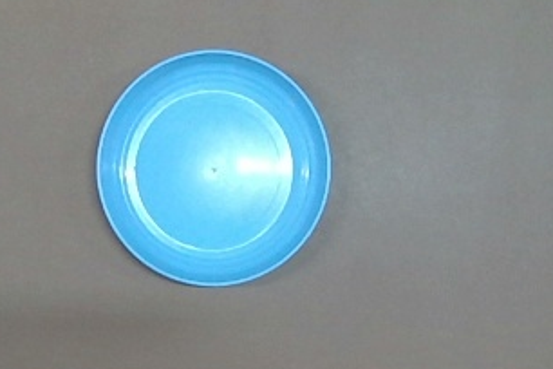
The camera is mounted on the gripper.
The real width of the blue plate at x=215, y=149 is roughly 19.6cm.
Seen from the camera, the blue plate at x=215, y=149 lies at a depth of 60.6cm.
